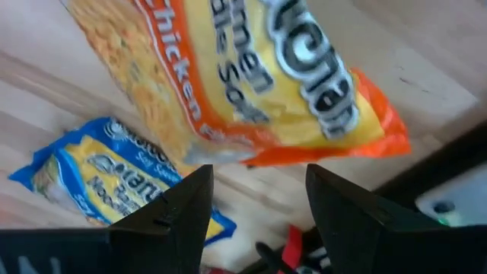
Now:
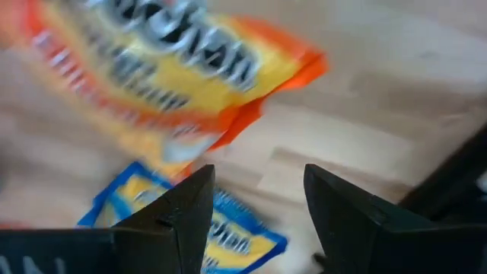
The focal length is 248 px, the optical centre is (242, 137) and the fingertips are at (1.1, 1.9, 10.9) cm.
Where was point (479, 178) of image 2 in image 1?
[420, 197]
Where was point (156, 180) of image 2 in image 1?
[113, 146]
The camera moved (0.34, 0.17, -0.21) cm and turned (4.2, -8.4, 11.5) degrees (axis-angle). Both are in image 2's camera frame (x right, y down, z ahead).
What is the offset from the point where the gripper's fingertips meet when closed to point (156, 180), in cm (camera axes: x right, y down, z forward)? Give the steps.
Same point in image 1: (113, 146)
Lens distortion: small
Corrected for the turn = (113, 146) rotated by (-4.2, 8.4, -11.5) degrees = (161, 184)
Disparity in x = 161 - 156 = 5 px, too small to triangulate
Depth ≈ 17.0 cm
Right of the camera = (x - centre x) · depth / focal length = (156 - 242) · 17.0 / 248 = -5.9 cm
Down from the camera = (y - centre y) · depth / focal length = (180 - 137) · 17.0 / 248 = 2.9 cm
Offset = (right, down, depth) - fingertips = (-5.9, 2.9, 17.0) - (1.1, 1.9, 10.9) = (-7.0, 1.0, 6.1) cm
Between the fingers? no
